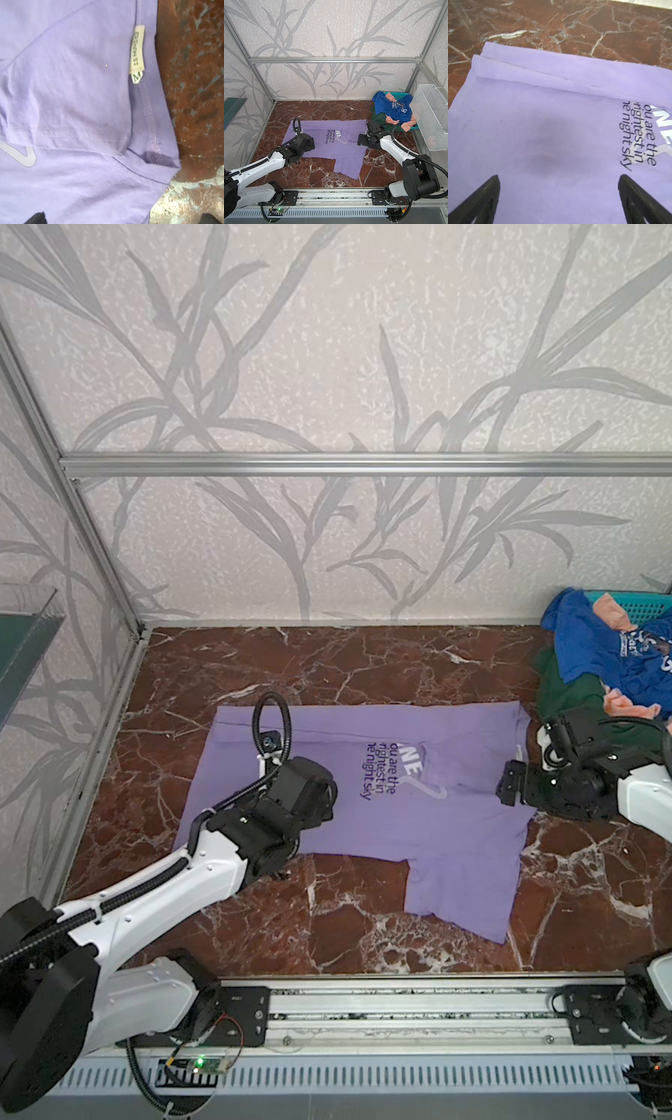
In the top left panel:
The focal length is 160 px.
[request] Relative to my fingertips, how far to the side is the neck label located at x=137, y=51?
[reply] Right by 0.017 m.
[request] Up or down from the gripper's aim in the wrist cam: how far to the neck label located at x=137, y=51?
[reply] Up by 0.084 m.
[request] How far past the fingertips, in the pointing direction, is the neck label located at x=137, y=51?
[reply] 0.093 m.
